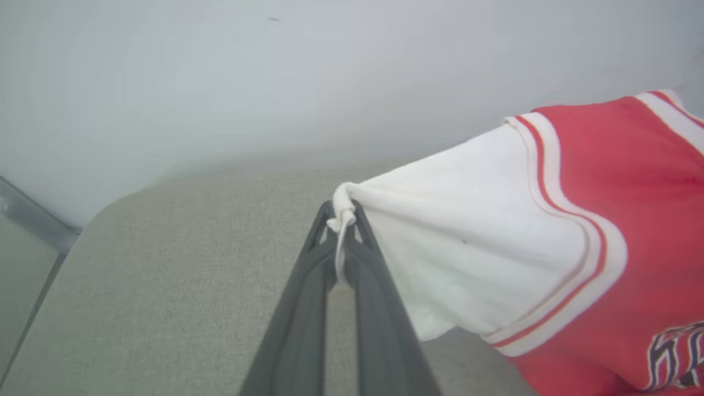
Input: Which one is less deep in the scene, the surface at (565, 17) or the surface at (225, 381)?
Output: the surface at (225, 381)
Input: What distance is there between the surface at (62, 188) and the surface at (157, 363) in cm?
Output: 56.3 centimetres
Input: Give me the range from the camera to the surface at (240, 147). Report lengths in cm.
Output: 51.7 centimetres
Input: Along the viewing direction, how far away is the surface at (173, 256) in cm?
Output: 30.6 centimetres
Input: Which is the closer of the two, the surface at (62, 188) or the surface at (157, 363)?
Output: the surface at (157, 363)
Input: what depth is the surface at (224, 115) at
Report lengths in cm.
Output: 46.4 centimetres
